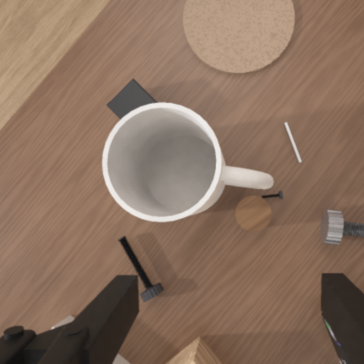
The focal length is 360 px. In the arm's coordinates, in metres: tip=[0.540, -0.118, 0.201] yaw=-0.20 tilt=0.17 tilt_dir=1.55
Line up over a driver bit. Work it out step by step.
Driver bit: at (293, 143)
Going straight down, the gripper lands at: (234, 241)
Error right in the image ≈ 0.052 m
Error up in the image ≈ 0.085 m
Image right, in the arm's axes = (cos(yaw), sin(yaw)) = (cos(-0.20), sin(-0.20)) = (0.980, -0.199)
Image up, in the arm's axes = (-sin(yaw), cos(yaw)) = (0.199, 0.980)
Move = error right × image right + error up × image up = 0.052 × (0.980, -0.199) + 0.085 × (0.199, 0.980) = (0.068, 0.073) m
Target = tip + move = (0.540, -0.118) + (0.068, 0.073) = (0.608, -0.045) m
Length of the move = √(0.068² + 0.073²) = 0.100 m
Already lined up (within 0.02 m)? 0.100 ≥ 0.02, so no
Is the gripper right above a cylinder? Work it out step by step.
Cylinder: at (253, 213)
Going straight down, the gripper lands at: (234, 241)
Error right in the image ≈ 0.015 m
Error up in the image ≈ 0.025 m
Image right, in the arm's axes = (cos(yaw), sin(yaw)) = (cos(-0.20), sin(-0.20)) = (0.980, -0.199)
Image up, in the arm's axes = (-sin(yaw), cos(yaw)) = (0.199, 0.980)
Move = error right × image right + error up × image up = 0.015 × (0.980, -0.199) + 0.025 × (0.199, 0.980) = (0.020, 0.022) m
Target = tip + move = (0.540, -0.118) + (0.020, 0.022) = (0.560, -0.096) m
Length of the move = √(0.020² + 0.022²) = 0.030 m
Lined up (within 0.02 m)? 0.030 ≥ 0.02, so no
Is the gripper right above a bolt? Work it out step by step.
Bolt: at (274, 195)
Going straight down, the gripper lands at: (234, 241)
Error right in the image ≈ 0.035 m
Error up in the image ≈ 0.040 m
Image right, in the arm's axes = (cos(yaw), sin(yaw)) = (cos(-0.20), sin(-0.20)) = (0.980, -0.199)
Image up, in the arm's axes = (-sin(yaw), cos(yaw)) = (0.199, 0.980)
Move = error right × image right + error up × image up = 0.035 × (0.980, -0.199) + 0.040 × (0.199, 0.980) = (0.042, 0.032) m
Target = tip + move = (0.540, -0.118) + (0.042, 0.032) = (0.582, -0.086) m
Length of the move = √(0.042² + 0.032²) = 0.053 m
Lined up (within 0.02 m)? 0.053 ≥ 0.02, so no
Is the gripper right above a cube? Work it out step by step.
Cube: at (130, 99)
Going straight down, the gripper lands at: (234, 241)
Error right in the image ≈ -0.084 m
Error up in the image ≈ 0.119 m
Image right, in the arm's axes = (cos(yaw), sin(yaw)) = (cos(-0.20), sin(-0.20)) = (0.980, -0.199)
Image up, in the arm's axes = (-sin(yaw), cos(yaw)) = (0.199, 0.980)
Move = error right × image right + error up × image up = -0.084 × (0.980, -0.199) + 0.119 × (0.199, 0.980) = (-0.059, 0.133) m
Target = tip + move = (0.540, -0.118) + (-0.059, 0.133) = (0.481, 0.015) m
Length of the move = √((-0.059)² + 0.133²) = 0.145 m
Lined up (within 0.02 m)? 0.145 ≥ 0.02, so no
